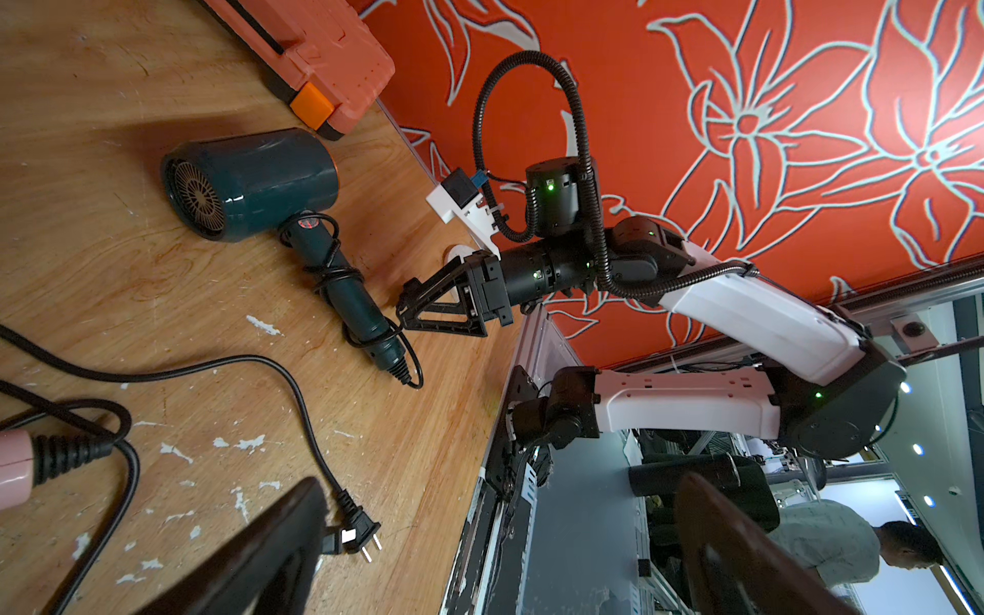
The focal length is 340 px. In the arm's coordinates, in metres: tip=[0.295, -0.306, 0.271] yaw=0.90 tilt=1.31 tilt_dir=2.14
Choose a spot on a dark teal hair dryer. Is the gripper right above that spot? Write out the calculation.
Dark teal hair dryer: at (254, 180)
Going straight down, the gripper lands at: (192, 554)
Gap right in the image ≈ -0.084 m (as if seen from straight overhead; perspective puts the point's pixel right of the landing spot)
Gap up in the image ≈ 0.218 m
Image right, in the arm's axes = (cos(yaw), sin(yaw)) = (cos(0.90), sin(0.90)) = (0.622, 0.783)
Image up, in the arm's axes = (-sin(yaw), cos(yaw)) = (-0.783, 0.622)
Move = gap right * image right + gap up * image up = -0.084 * (0.622, 0.783) + 0.218 * (-0.783, 0.622) = (-0.223, 0.070) m
Goal = tip + move = (0.295, -0.306) + (-0.223, 0.070) = (0.072, -0.236) m
Length of the move = sqrt((-0.223)^2 + 0.070^2) = 0.234 m
Lined up (within 0.02 m)? 0.234 >= 0.02, so no
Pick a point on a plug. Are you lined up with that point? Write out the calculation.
Plug: at (357, 531)
Going straight down, the gripper lands at: (192, 554)
Gap right in the image ≈ 0.105 m
Gap up in the image ≈ 0.021 m
Image right, in the arm's axes = (cos(yaw), sin(yaw)) = (cos(0.90), sin(0.90)) = (0.622, 0.783)
Image up, in the arm's axes = (-sin(yaw), cos(yaw)) = (-0.783, 0.622)
Move = gap right * image right + gap up * image up = 0.105 * (0.622, 0.783) + 0.021 * (-0.783, 0.622) = (0.049, 0.095) m
Goal = tip + move = (0.295, -0.306) + (0.049, 0.095) = (0.344, -0.211) m
Length of the move = sqrt(0.049^2 + 0.095^2) = 0.107 m
Lined up (within 0.02 m)? 0.107 >= 0.02, so no
